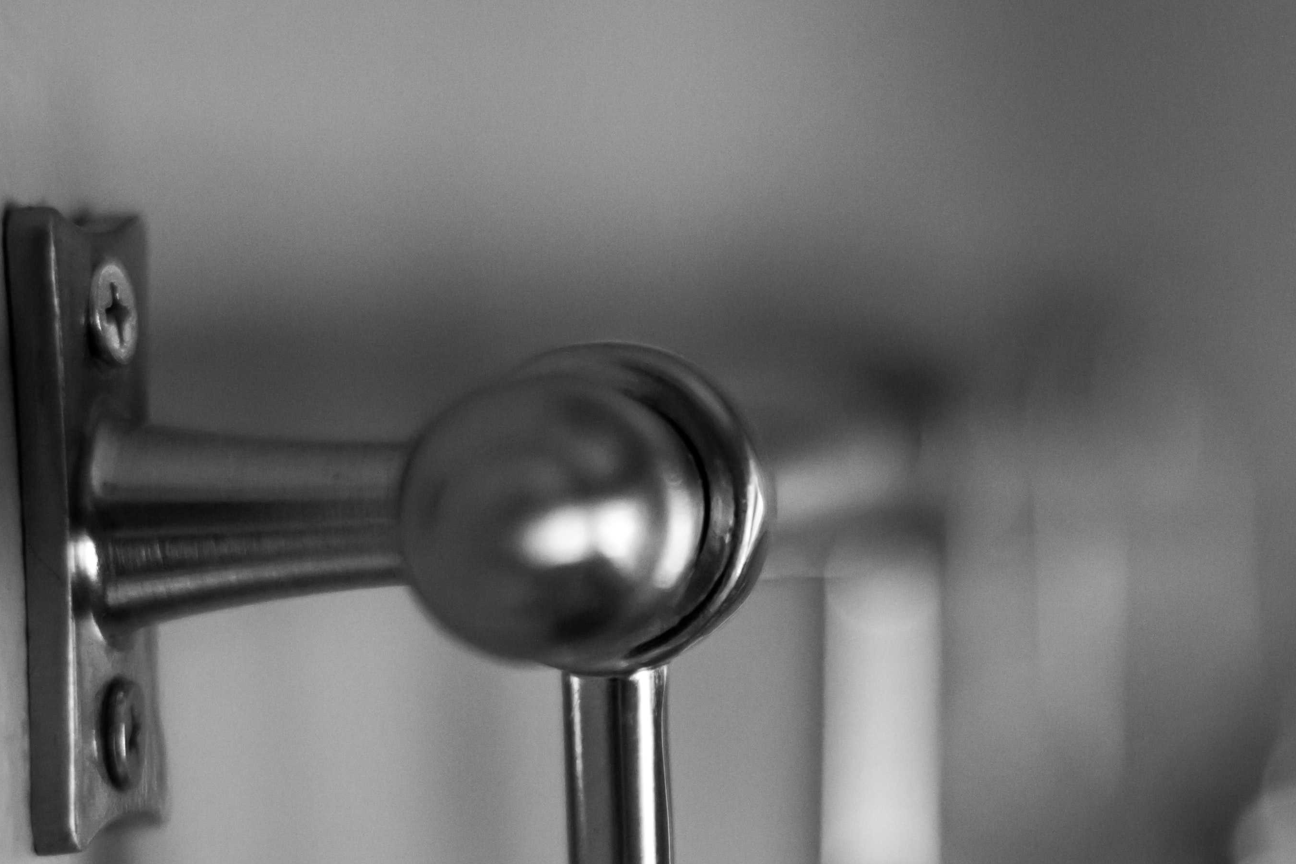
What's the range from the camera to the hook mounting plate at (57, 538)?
8.2 inches

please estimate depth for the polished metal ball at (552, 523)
7.6 inches

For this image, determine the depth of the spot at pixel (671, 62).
11.2 inches

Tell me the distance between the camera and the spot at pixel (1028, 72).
11.7 inches

